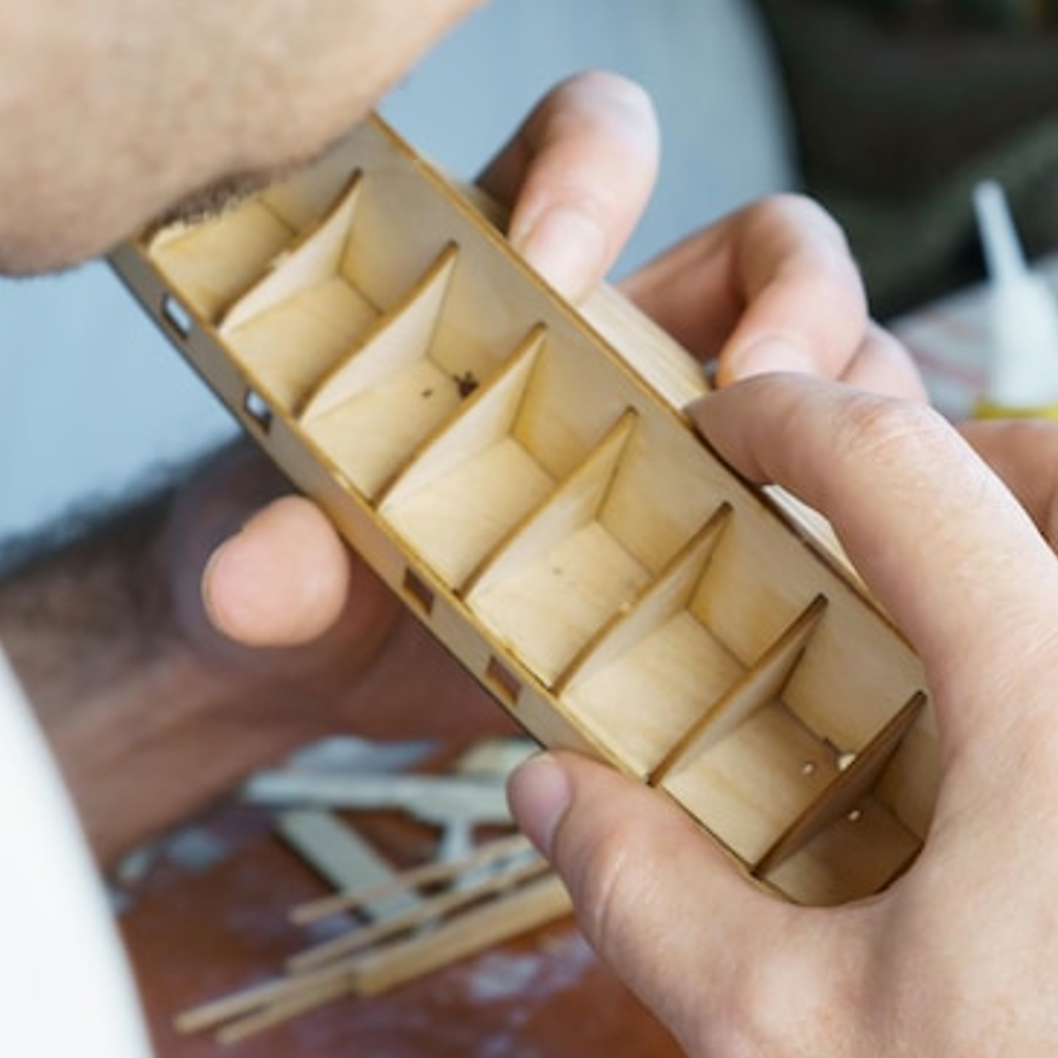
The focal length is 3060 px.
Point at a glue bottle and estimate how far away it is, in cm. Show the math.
Position in the image: (1024, 329)
Opposite edges: (983, 181), (1047, 417)
Apparent size = √((1047 − 983)² + (417 − 181)²) = 245 px
Actual size ≈ 7.1 cm
Depth = focal length × actual size / apparent size = 3060 × 7.1 / 245 = 88.7 cm
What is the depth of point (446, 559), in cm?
64.2
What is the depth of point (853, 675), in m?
0.617
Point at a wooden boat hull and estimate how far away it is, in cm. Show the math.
Position in the image: (553, 510)
Opposite edges: (233, 207), (914, 847)
Apparent size = √((914 − 233)² + (847 − 207)²) = 935 px
Actual size ≈ 19.8 cm
Depth = focal length × actual size / apparent size = 3060 × 19.8 / 935 = 64.8 cm
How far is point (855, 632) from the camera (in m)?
0.610
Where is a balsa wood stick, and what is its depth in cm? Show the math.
Position in the image: (411, 957)
Opposite edges: (219, 1036), (568, 893)
Apparent size = √((568 − 219)² + (1036 − 893)²) = 377 px
Actual size ≈ 9.1 cm
Depth = focal length × actual size / apparent size = 3060 × 9.1 / 377 = 73.9 cm
